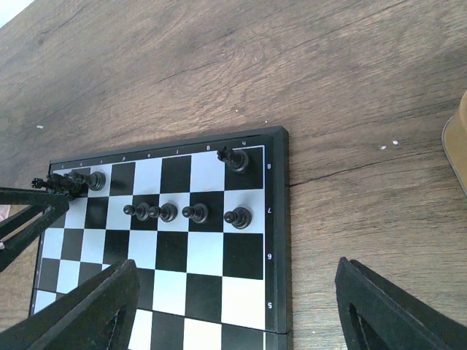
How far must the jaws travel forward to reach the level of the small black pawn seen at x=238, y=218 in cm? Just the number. 10
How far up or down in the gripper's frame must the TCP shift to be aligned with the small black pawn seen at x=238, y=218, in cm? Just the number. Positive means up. -4
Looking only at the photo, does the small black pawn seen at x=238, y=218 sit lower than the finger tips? no
